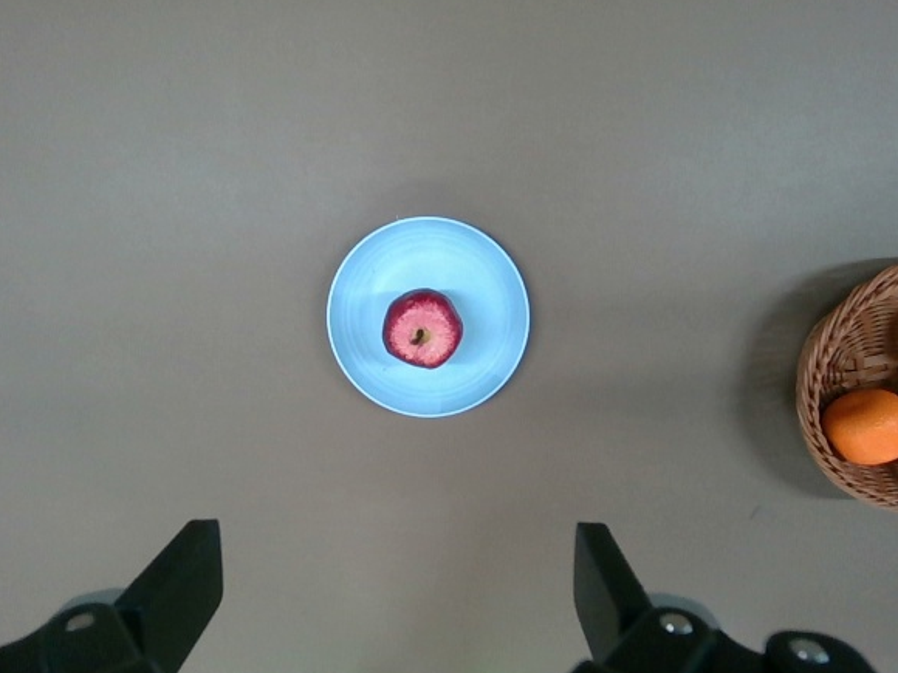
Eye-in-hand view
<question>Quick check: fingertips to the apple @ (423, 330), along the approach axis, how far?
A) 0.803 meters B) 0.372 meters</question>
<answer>B) 0.372 meters</answer>
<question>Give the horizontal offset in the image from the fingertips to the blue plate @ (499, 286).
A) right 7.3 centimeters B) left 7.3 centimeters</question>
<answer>A) right 7.3 centimeters</answer>
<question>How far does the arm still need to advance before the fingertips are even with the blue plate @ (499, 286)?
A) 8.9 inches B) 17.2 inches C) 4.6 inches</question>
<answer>B) 17.2 inches</answer>
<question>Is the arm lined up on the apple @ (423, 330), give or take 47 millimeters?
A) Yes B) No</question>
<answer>A) Yes</answer>
